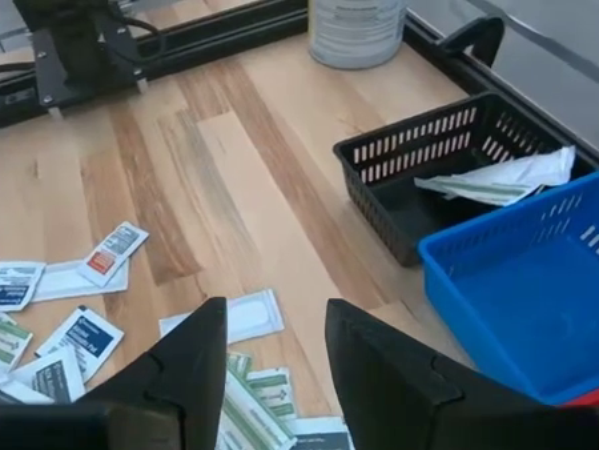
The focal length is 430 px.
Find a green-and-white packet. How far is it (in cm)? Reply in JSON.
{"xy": [257, 434], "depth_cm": 27.2}
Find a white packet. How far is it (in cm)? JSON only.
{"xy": [112, 252], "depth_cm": 37.3}
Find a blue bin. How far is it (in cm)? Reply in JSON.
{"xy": [545, 270], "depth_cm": 31.2}
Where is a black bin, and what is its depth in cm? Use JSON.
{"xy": [473, 133], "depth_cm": 37.8}
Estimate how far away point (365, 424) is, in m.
0.081
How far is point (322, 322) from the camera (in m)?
0.313
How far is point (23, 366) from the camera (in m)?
0.315
